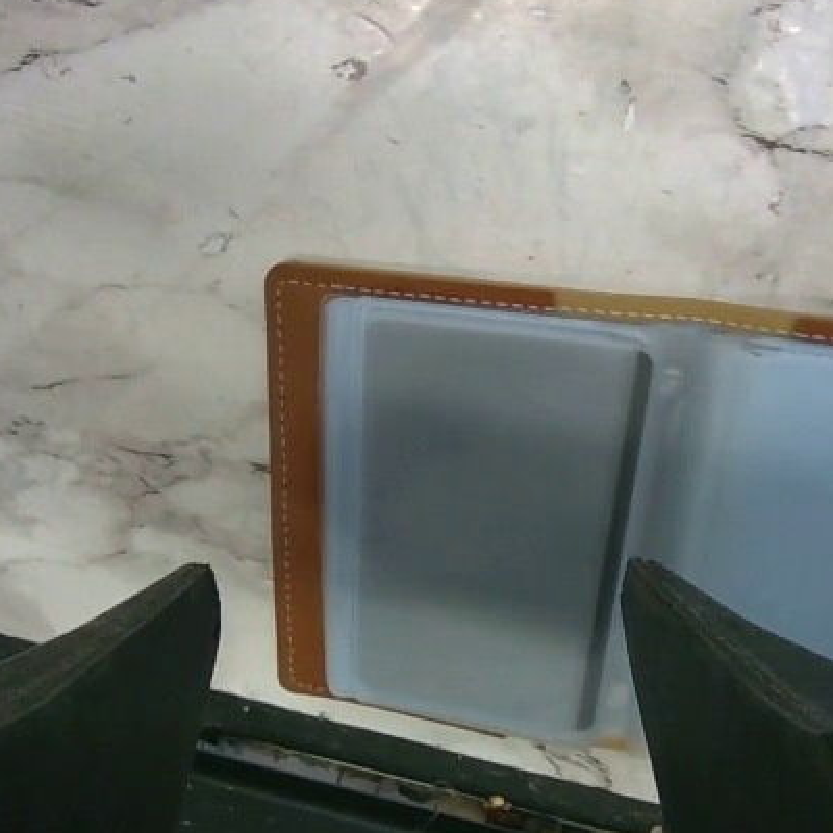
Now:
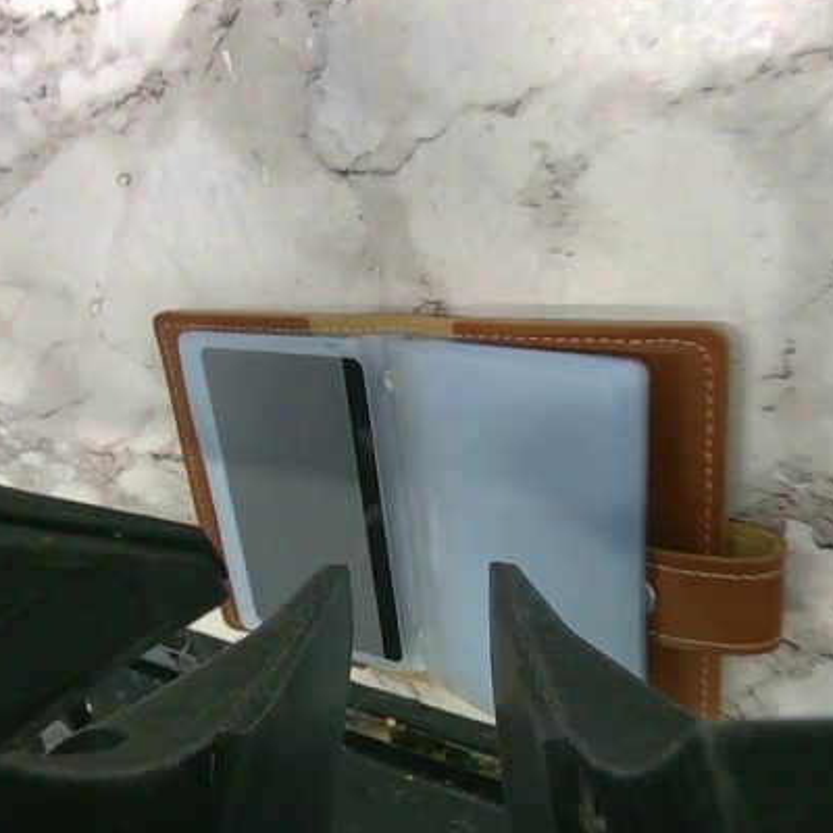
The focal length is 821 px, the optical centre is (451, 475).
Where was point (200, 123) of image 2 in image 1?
[539, 21]
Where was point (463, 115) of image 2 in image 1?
out of view
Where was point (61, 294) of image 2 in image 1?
[146, 215]
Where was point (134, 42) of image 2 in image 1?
out of view
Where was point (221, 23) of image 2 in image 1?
out of view
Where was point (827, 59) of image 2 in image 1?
out of view
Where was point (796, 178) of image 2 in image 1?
out of view
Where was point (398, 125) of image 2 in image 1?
out of view
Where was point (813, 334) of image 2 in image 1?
out of view
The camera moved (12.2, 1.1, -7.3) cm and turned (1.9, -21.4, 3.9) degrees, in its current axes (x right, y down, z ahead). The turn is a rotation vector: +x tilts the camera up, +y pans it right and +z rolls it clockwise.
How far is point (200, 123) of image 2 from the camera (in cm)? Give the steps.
Match in image 1: (539, 21)
Lens distortion: small
Corrected for the turn = (539, 21) rotated by (-1.9, 21.4, -3.9) degrees = (838, -8)
Shift in x = 838 - 200 = 638 px
Pixels from centre = 838 - 451 = 387 px
Depth = (focal length * move right - pixels from centre * move ahead) / shift = (821 * 12.2 - 387 * (-7.3)) / 638 = (10016.2 - (-2825.1)) / 638 = 12841.3 / 638 = 20.1 cm
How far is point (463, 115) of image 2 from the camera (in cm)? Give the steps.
Match in image 1: out of view, so can't triangulate
Estimated depth ~ 16.5 cm
